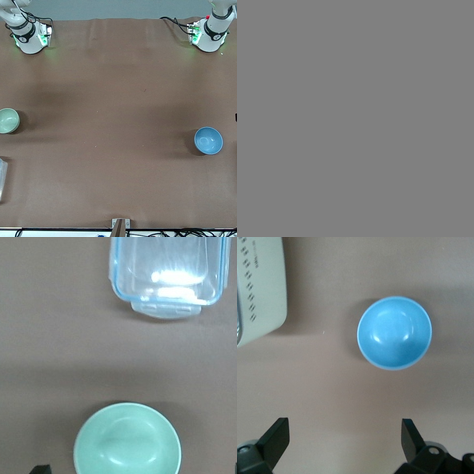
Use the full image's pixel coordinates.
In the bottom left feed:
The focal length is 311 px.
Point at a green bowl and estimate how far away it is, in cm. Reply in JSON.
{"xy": [128, 455], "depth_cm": 43.8}
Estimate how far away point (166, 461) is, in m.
0.426
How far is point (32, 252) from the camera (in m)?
0.425
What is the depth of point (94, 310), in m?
0.432
